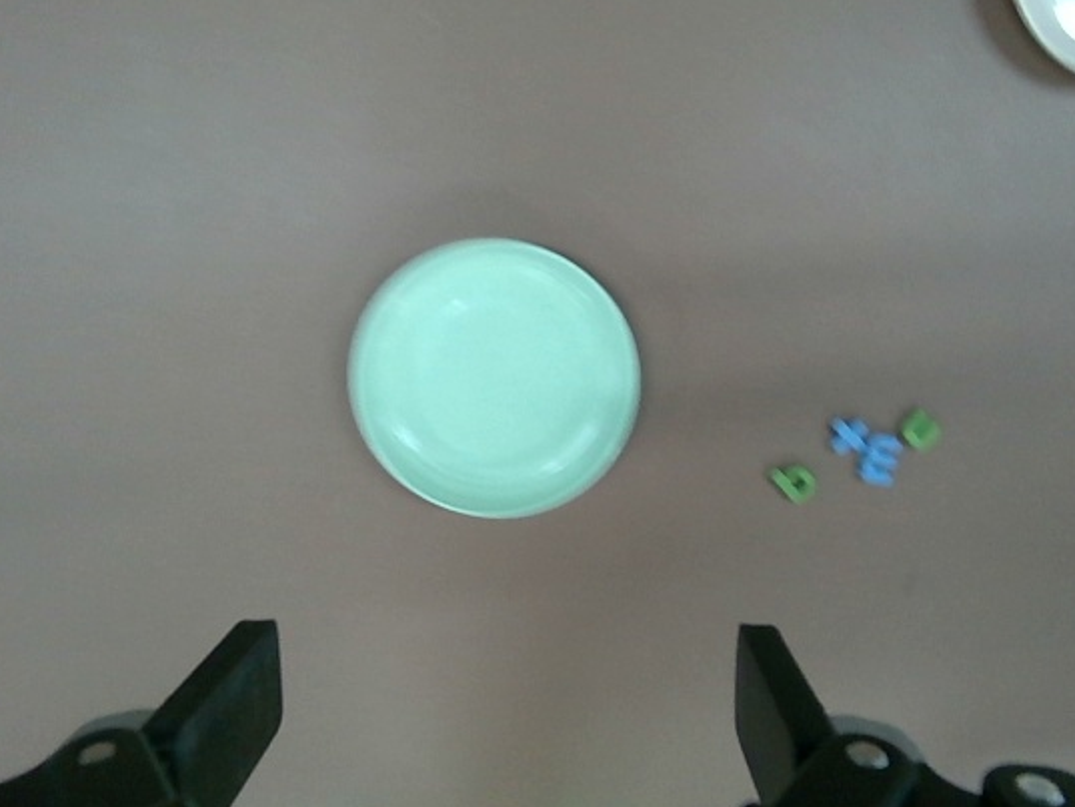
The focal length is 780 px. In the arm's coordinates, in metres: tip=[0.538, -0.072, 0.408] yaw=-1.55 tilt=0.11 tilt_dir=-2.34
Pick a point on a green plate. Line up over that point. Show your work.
Green plate: at (495, 361)
Spot straight below the gripper: (500, 369)
Gap right in the image ~ -0.003 m
Gap up in the image ~ 0.006 m
Image right, in the arm's axes = (cos(yaw), sin(yaw)) = (cos(-1.55), sin(-1.55)) = (0.021, -1.000)
Image up, in the arm's axes = (-sin(yaw), cos(yaw)) = (1.000, 0.021)
Move = gap right * image right + gap up * image up = -0.003 * (0.021, -1.000) + 0.006 * (1.000, 0.021) = (0.006, 0.003) m
New position = tip + move = (0.538, -0.072) + (0.006, 0.003) = (0.544, -0.069) m
Length of the move = sqrt(0.006**2 + 0.003**2) = 0.007 m
Lined up to begin with (within 0.02 m)? 0.007 < 0.02, so yes
